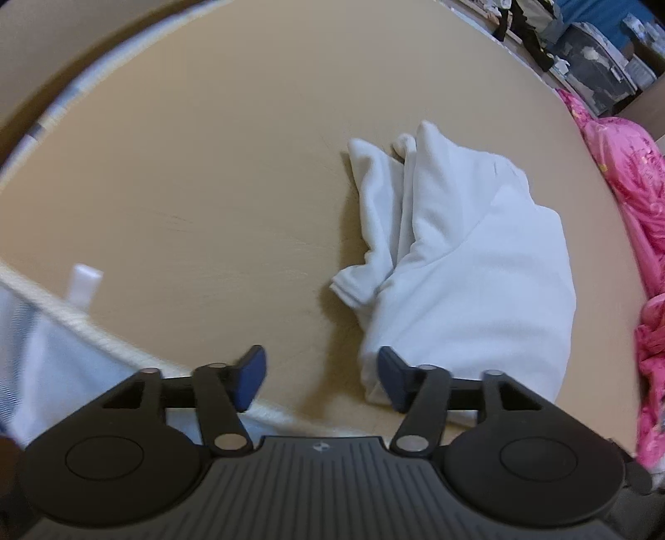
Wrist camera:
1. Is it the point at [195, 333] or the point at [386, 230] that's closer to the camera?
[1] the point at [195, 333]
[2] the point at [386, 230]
1
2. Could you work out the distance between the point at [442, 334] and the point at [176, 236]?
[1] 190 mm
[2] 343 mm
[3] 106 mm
1
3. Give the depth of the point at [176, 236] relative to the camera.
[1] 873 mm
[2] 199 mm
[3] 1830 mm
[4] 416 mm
2
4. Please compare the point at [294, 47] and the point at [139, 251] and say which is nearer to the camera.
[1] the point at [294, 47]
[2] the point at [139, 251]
2
